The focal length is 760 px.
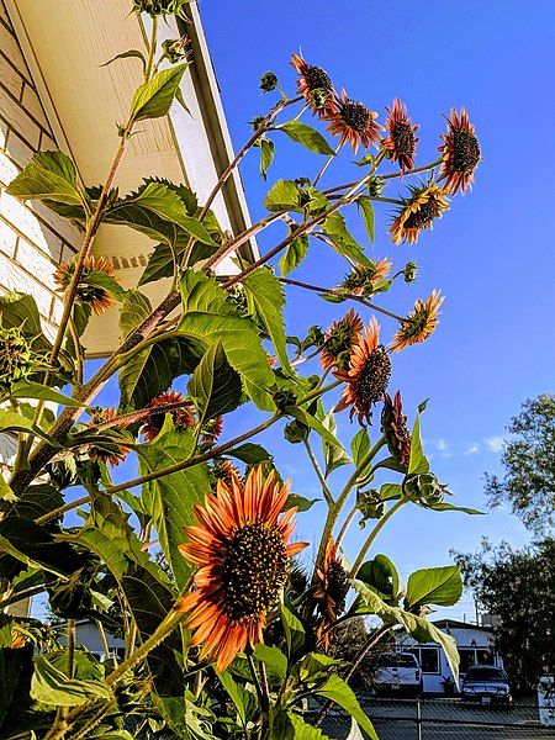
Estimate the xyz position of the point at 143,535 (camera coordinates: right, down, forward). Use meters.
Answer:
(-0.14, 0.17, 0.79)

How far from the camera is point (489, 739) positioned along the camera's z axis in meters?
9.22

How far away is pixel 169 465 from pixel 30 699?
188 mm

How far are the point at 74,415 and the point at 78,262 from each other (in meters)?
0.12

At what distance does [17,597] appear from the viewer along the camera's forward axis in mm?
561

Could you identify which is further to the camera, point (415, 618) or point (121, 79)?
point (121, 79)

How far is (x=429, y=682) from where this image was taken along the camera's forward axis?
18.7 meters

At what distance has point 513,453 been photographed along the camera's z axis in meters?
15.4

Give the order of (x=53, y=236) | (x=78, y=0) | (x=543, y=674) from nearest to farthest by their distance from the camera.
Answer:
(x=78, y=0), (x=53, y=236), (x=543, y=674)

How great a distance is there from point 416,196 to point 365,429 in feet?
1.63

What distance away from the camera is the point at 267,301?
688mm

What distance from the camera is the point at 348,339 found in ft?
2.89

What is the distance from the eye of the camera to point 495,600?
1464 cm

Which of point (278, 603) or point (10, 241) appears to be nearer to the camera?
point (278, 603)

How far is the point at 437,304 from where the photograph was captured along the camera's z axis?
1.06 meters

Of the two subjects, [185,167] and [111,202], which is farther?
[185,167]

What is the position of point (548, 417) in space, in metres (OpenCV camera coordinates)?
(5.48, 0.96, 15.39)

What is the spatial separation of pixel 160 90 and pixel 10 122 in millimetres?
749

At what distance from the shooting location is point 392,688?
1636 cm

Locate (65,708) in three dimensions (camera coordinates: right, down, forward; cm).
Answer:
(-14, 22, 49)

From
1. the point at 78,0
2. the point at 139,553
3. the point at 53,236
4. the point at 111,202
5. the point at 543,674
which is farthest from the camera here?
the point at 543,674

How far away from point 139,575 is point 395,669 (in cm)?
1746

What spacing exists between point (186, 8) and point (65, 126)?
12.6 inches
